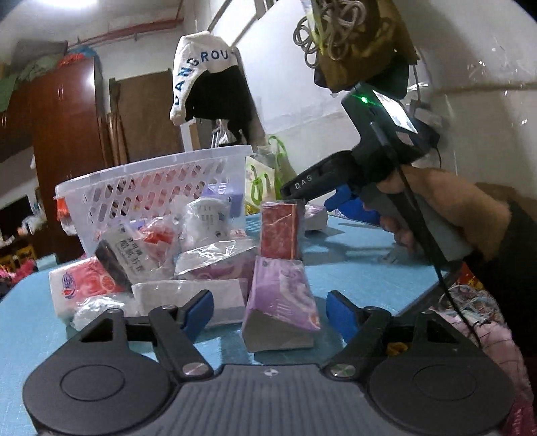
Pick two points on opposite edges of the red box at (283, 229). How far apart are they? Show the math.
Actual span ≈ 4.4 cm
Edge pixels: (260, 228), (304, 230)
Span in the image = √((304 − 260)² + (230 − 228)²) = 44 px
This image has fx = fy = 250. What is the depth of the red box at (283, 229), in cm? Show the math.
Distance from the camera = focal length × actual span / span in the image = 250 × 4.4 / 44 = 25.0 cm
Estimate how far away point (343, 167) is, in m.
0.216
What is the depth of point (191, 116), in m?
1.227
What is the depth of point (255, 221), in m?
0.444
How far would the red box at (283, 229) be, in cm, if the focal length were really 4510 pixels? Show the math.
Distance from the camera = focal length × actual span / span in the image = 4510 × 4.4 / 44 = 451.0 cm
